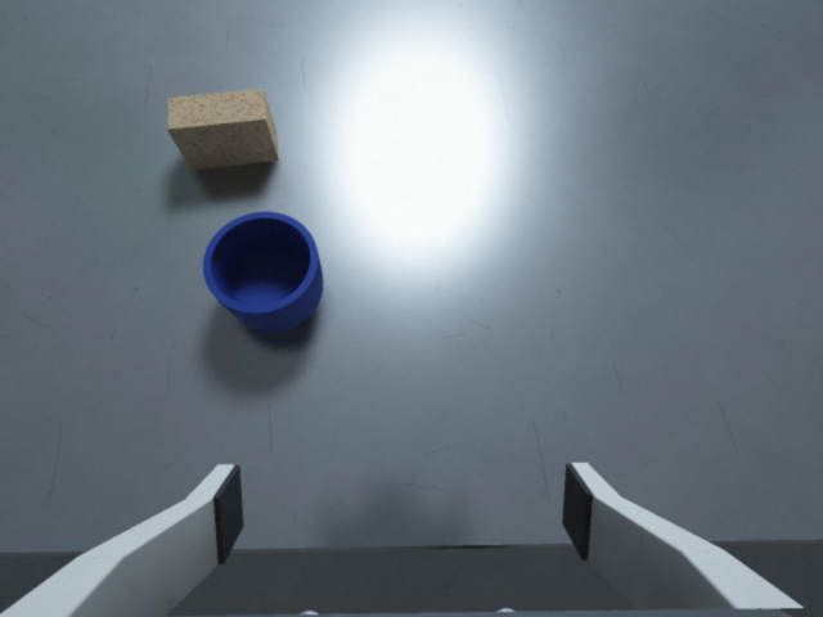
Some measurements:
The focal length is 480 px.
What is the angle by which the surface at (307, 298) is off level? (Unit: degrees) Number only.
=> 89
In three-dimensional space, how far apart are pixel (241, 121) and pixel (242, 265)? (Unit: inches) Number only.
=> 3.7
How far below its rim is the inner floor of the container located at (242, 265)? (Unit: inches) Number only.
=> 1.3
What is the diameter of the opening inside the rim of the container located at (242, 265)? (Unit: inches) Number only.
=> 2.3
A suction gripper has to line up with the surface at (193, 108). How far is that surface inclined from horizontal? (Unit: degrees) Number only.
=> 0
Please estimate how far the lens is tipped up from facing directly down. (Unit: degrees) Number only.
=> 21
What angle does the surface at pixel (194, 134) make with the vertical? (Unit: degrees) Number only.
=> 1
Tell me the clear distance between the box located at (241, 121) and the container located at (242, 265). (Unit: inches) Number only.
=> 2.7
